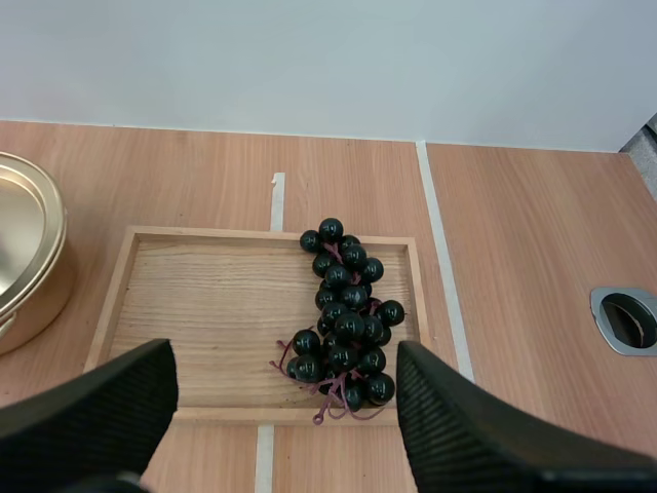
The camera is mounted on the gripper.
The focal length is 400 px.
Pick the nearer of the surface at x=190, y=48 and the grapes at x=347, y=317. grapes at x=347, y=317
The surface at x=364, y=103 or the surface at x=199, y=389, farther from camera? surface at x=364, y=103
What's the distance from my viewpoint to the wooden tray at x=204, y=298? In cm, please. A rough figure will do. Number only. 34
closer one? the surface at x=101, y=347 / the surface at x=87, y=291 surface at x=101, y=347
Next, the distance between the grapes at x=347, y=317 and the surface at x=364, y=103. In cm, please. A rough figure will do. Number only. 25
